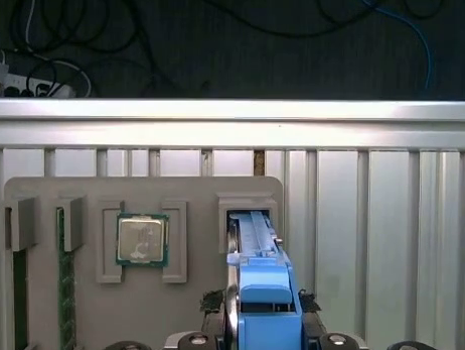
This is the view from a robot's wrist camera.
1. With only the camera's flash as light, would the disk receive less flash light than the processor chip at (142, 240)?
no
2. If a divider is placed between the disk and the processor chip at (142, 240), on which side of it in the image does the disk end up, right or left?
right
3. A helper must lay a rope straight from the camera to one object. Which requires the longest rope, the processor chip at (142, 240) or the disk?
the processor chip
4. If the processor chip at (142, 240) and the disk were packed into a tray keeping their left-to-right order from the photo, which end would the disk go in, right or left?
right
